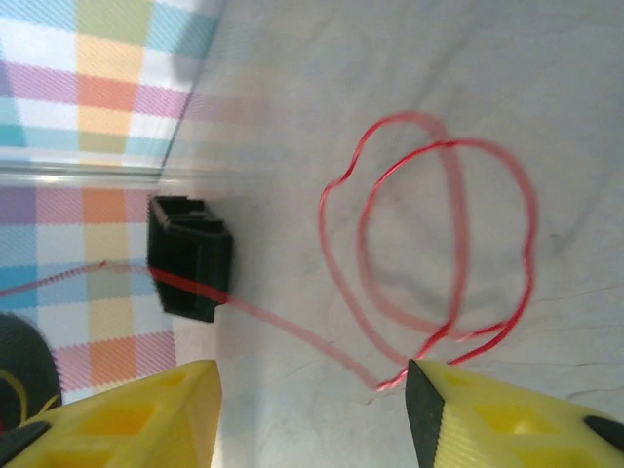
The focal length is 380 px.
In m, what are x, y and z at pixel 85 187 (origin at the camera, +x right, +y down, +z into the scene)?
(-0.515, -0.111, 0.883)

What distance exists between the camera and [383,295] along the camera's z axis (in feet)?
0.824

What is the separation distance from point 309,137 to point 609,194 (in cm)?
22.3

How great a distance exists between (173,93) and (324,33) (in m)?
0.455

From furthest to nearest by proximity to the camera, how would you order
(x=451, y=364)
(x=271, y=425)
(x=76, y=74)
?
(x=76, y=74) > (x=271, y=425) > (x=451, y=364)

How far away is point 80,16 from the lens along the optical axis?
1.608ft

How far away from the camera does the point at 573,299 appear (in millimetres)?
154

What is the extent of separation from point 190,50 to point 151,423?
61.9cm

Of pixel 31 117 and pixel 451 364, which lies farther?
pixel 31 117

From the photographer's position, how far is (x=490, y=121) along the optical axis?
181mm

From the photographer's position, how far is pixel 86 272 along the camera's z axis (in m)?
0.835

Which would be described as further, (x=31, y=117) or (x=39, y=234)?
(x=39, y=234)

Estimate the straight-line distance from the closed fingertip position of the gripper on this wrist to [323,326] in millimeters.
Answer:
226

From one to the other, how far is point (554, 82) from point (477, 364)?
13.4 cm

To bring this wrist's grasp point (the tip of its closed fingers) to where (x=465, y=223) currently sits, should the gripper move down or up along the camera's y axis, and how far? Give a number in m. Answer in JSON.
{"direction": "up", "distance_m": 0.041}

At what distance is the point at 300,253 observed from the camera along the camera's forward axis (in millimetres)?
341

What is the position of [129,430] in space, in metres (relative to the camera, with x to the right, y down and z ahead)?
(-0.034, 0.037, 0.073)

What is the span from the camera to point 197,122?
611mm

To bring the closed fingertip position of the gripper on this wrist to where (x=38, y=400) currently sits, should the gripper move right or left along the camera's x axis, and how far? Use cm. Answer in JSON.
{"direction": "left", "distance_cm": 21.3}

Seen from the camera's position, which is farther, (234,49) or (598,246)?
(234,49)

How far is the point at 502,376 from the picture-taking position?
181mm

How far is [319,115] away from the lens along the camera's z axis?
1.011 feet

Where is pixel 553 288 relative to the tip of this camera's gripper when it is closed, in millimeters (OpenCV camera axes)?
(102, -13, 67)

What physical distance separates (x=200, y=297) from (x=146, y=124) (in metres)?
0.441

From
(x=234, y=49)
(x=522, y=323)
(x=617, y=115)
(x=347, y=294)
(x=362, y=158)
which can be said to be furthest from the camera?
(x=234, y=49)

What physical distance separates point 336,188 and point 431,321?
0.402 feet

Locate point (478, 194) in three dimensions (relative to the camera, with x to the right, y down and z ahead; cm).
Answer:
(8.5, -2.0, 18.9)
